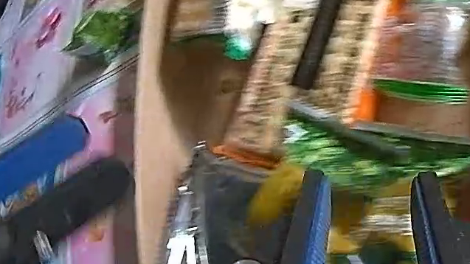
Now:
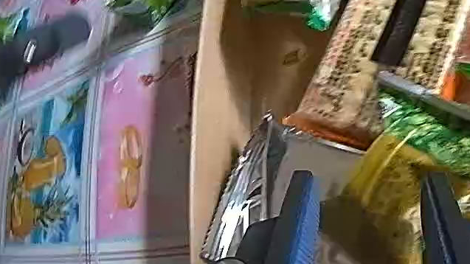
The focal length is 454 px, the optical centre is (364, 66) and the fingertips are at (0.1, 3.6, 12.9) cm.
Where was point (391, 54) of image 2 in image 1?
[306, 77]
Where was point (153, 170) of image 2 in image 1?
[116, 203]
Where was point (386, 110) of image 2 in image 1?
[290, 136]
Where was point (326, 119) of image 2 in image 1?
[251, 146]
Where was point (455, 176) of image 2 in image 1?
[352, 197]
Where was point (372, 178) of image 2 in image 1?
[273, 203]
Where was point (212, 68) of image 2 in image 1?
[153, 103]
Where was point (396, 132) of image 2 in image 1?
[296, 158]
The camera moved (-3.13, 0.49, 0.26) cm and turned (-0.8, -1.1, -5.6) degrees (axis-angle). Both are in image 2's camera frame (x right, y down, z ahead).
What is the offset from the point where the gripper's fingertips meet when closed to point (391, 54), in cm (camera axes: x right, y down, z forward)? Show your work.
In image 1: (306, 77)
Lens distortion: small
Corrected for the turn = (306, 77) rotated by (0.8, 1.1, 5.6) degrees = (314, 65)
Parallax in x = 314 - 391 = -77 px
Pixels from centre = 314 - 364 = -50 px
Depth = (focal length * move right - pixels from centre * move ahead) / parallax = (454 * (-3.13) - (-50) * 0.26) / (-77) = (-1421.02 - (-13)) / (-77) = -1408.02 / (-77) = 18.3 cm
Right of the camera = (x - centre x) * depth / focal length = (391 - 364) * 18.3 / 454 = 1.1 cm
Down from the camera = (y - centre y) * depth / focal length = (54 - 66) * 18.3 / 454 = -0.5 cm
Offset = (right, down, depth) - fingertips = (1.1, -0.5, 18.3) - (0.1, 3.6, 12.9) = (1.0, -4.1, 5.4) cm
Between the fingers? no
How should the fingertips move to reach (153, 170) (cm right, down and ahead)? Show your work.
In image 1: (116, 203)
Lens distortion: too large to triangulate
Depth ~ 24.2 cm
Right of the camera ~ -12.5 cm
Down from the camera ~ 6.1 cm
Offset = (right, down, depth) - fingertips = (-12.5, 6.1, 24.2) - (0.1, 3.6, 12.9) = (-12.6, 2.5, 11.3) cm
Between the fingers? no
